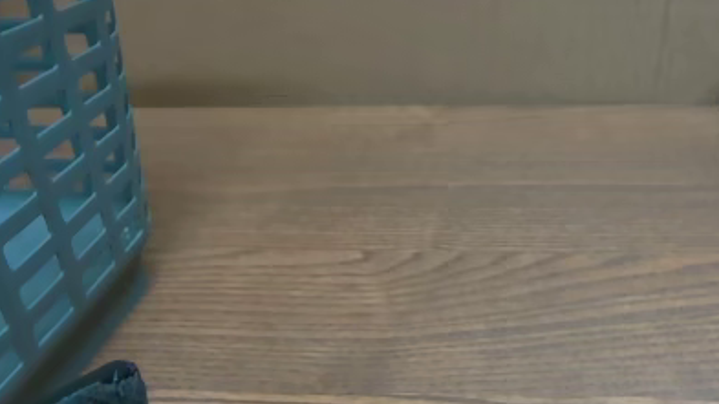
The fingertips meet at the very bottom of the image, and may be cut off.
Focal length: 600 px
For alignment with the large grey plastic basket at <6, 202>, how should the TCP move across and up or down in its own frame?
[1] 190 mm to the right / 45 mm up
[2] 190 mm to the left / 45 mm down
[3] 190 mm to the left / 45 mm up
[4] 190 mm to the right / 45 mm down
[2]
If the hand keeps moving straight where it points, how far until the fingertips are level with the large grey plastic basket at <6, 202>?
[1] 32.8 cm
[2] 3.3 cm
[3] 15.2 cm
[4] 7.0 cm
[3]
